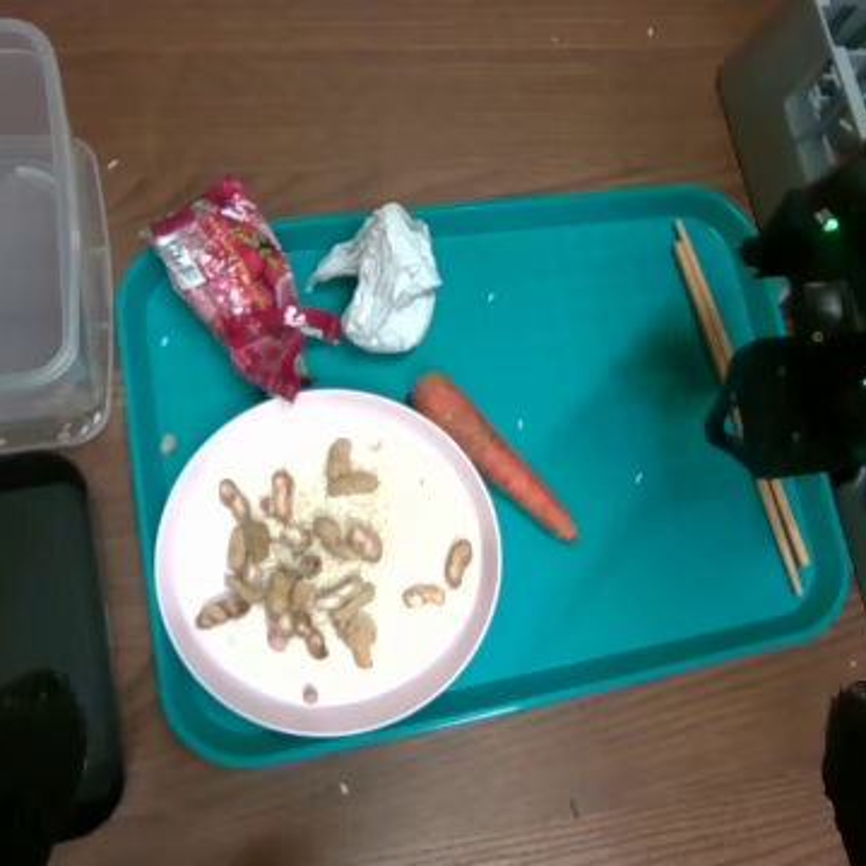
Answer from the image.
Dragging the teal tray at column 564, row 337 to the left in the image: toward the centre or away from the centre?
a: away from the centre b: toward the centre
b
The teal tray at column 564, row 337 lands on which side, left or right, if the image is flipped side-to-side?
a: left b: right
a
